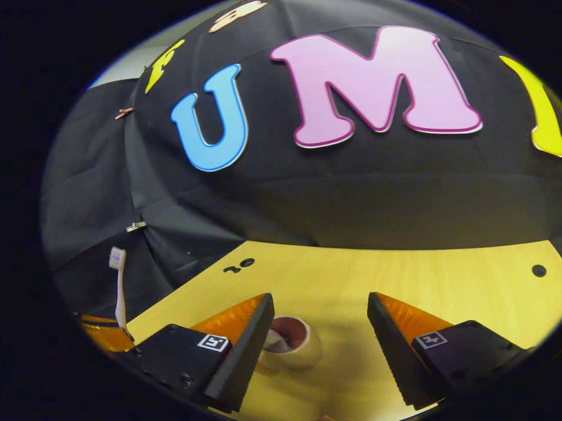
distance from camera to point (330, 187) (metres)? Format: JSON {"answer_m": 0.401}
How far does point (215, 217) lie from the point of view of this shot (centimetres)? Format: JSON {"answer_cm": 71.0}
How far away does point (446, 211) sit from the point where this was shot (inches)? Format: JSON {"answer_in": 11.2}
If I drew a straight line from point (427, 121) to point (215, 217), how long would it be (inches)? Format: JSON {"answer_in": 28.9}
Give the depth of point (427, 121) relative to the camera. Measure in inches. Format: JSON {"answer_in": 8.3}
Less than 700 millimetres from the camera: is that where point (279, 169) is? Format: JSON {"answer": true}
